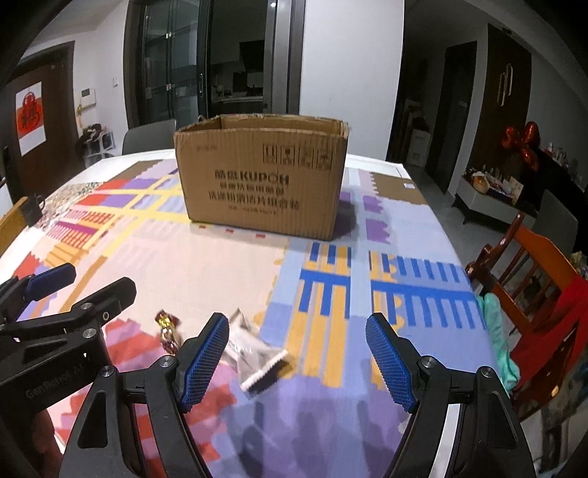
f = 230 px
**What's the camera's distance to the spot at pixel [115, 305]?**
97 millimeters or so.

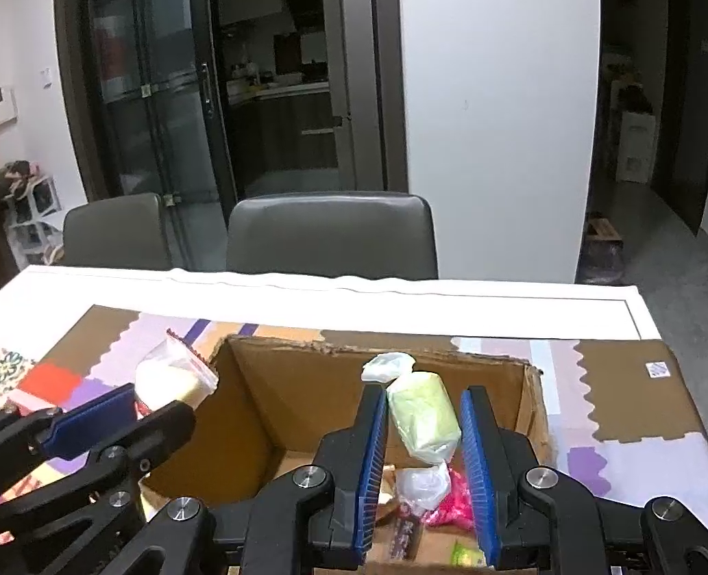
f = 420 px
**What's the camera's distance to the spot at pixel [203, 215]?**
1793 millimeters or so.

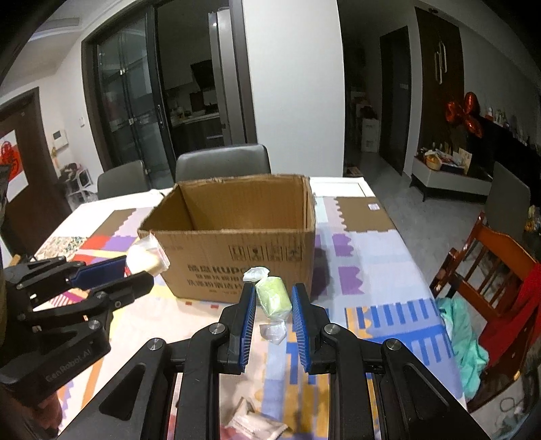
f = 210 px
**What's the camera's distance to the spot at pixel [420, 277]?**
313 millimeters or so.

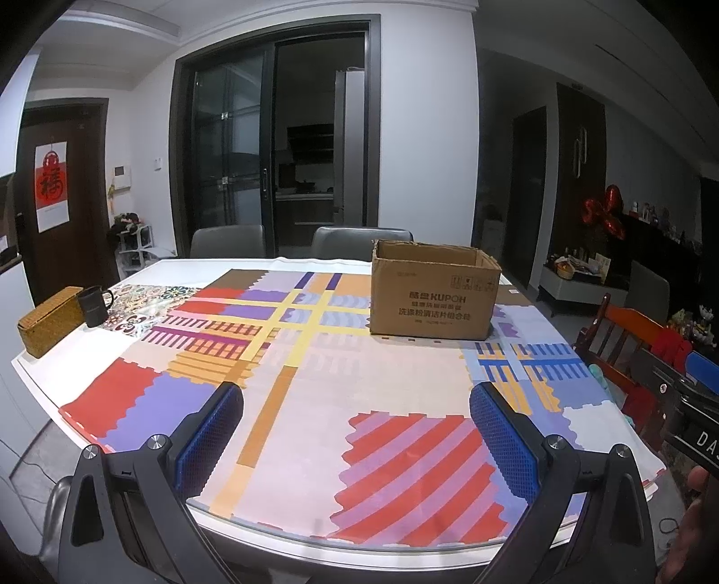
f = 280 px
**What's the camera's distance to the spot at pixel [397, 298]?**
483 millimeters or so.

